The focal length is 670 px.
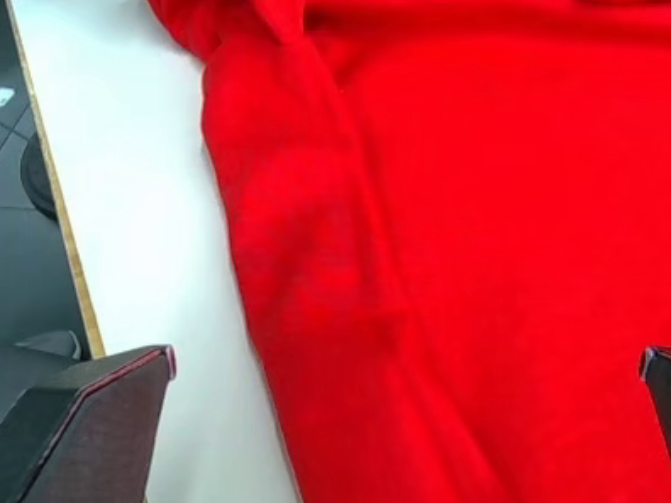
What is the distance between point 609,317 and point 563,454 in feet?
0.151

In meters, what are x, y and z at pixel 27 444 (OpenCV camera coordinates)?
(-0.031, 0.019, 0.067)

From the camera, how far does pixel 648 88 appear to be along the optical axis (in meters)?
0.242

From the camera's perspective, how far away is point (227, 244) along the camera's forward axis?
9.02 inches

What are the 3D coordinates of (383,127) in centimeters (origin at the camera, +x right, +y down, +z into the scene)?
(1.8, -4.6, 25.1)

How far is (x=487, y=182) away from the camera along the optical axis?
228 millimetres

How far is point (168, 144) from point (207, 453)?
0.422ft

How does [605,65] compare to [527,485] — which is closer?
[527,485]

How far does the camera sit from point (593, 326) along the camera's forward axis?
189 millimetres

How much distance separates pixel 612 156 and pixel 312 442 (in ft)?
0.461

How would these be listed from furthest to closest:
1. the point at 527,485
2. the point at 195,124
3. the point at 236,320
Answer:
1. the point at 195,124
2. the point at 236,320
3. the point at 527,485

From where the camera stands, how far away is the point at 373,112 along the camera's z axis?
257 mm

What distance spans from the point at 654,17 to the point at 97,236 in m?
0.230

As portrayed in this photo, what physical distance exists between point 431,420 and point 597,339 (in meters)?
0.054

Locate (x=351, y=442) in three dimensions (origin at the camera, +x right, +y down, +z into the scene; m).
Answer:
(0.004, 0.052, 0.179)

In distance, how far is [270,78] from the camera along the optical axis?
0.273 m

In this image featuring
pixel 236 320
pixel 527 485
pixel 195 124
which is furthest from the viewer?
pixel 195 124

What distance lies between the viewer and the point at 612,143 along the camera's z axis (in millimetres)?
230

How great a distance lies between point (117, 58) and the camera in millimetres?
304

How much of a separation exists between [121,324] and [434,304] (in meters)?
0.101

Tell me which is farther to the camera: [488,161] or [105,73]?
[105,73]

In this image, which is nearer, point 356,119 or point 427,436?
point 427,436

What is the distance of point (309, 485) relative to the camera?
6.83 inches
